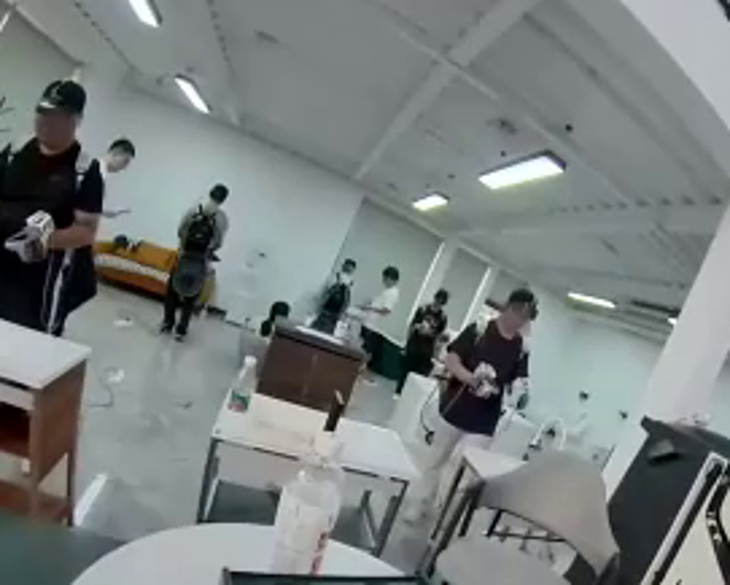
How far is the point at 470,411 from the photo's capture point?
2.19 metres

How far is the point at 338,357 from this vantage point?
3.58 meters

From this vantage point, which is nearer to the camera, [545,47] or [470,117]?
[545,47]

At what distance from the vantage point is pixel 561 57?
2.17m

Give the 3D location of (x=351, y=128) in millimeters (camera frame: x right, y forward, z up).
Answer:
(-205, 4683, 1761)

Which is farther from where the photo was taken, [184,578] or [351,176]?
[351,176]

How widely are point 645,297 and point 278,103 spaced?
4.60m

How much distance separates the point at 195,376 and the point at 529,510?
3.39 metres

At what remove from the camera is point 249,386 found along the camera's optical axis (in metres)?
1.33

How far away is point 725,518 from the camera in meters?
0.76

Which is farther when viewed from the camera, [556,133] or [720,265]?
[556,133]

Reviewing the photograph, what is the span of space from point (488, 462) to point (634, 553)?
2.857ft

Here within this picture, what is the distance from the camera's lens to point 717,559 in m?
0.69

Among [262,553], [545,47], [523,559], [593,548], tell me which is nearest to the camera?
[262,553]

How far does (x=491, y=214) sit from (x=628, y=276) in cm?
180.8

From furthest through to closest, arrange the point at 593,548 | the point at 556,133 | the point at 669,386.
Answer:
1. the point at 556,133
2. the point at 669,386
3. the point at 593,548

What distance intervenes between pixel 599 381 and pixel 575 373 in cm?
31.2

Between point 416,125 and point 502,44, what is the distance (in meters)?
1.61

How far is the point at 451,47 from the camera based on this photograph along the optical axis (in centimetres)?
249.7

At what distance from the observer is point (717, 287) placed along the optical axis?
1584 millimetres

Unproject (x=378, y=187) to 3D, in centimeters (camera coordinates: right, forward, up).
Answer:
(13.5, 543.7, 131.1)

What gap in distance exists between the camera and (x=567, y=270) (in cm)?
452.8

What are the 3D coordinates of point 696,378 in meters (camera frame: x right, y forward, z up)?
(1.570, 1.501, -0.336)
